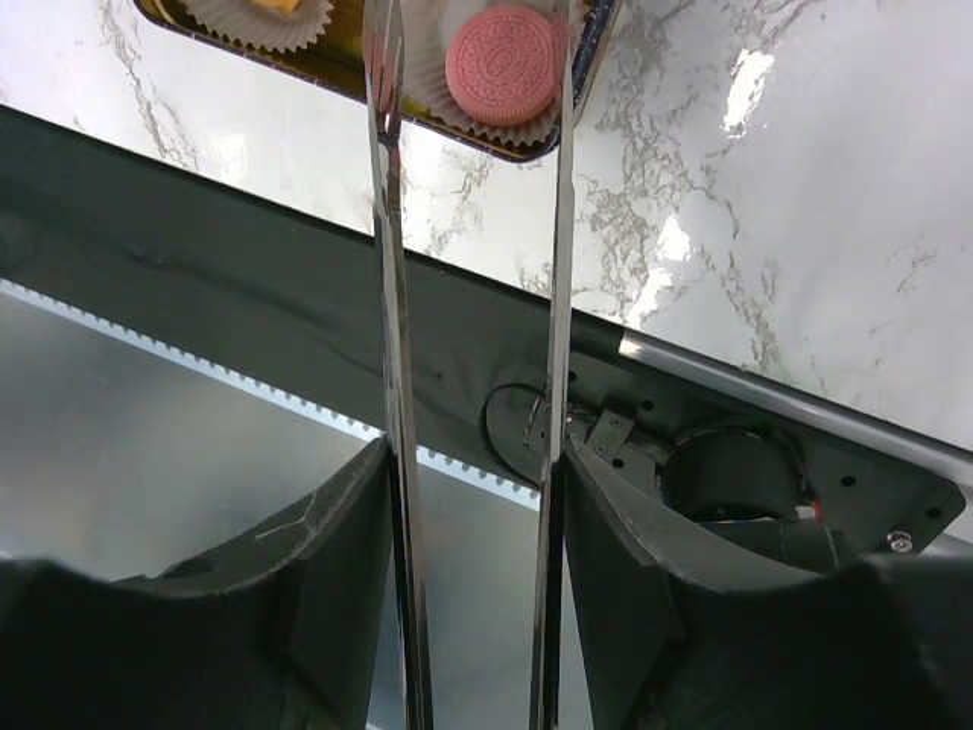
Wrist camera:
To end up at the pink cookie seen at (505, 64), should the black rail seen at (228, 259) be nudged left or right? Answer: Right.
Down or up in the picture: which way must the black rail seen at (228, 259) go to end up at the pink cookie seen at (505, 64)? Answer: Up.
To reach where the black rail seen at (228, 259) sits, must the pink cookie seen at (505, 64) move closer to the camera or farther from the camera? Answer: Farther.
